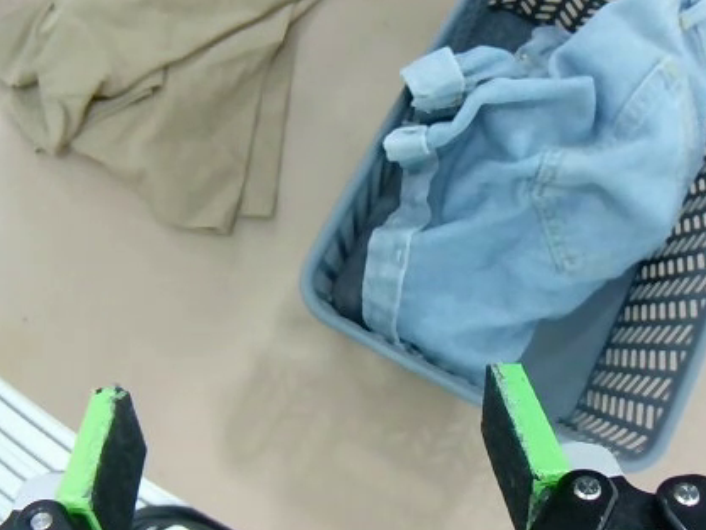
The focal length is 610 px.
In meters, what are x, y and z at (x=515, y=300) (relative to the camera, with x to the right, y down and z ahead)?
(0.097, 0.022, 0.359)

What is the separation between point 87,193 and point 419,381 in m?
0.284

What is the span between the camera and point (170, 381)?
426 millimetres

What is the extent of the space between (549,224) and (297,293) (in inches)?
7.31

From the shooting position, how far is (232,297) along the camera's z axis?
0.434 metres

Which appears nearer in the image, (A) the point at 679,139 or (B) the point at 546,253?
(A) the point at 679,139

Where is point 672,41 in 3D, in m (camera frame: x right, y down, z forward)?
(0.178, -0.126, 0.297)

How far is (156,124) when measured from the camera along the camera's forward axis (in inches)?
16.08

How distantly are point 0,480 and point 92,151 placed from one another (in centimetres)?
37.4

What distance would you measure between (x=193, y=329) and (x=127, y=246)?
7.9 cm

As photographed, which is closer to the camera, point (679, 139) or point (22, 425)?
point (679, 139)

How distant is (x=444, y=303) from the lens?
1.176 feet

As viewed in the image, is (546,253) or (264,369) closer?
(546,253)

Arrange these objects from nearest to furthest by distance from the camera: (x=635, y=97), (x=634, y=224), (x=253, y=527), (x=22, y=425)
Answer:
(x=635, y=97) → (x=634, y=224) → (x=253, y=527) → (x=22, y=425)

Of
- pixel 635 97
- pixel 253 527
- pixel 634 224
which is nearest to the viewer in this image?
pixel 635 97

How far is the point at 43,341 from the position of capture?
42.6 centimetres

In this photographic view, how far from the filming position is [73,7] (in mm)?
401

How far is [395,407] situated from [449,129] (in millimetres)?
212

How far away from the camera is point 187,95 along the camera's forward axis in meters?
0.420

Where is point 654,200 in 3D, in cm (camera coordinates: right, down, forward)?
(17.1, -3.6, 31.9)

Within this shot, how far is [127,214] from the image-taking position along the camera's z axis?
438 mm

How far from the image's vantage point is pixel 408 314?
0.358 meters

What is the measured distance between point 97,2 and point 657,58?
15.11 inches
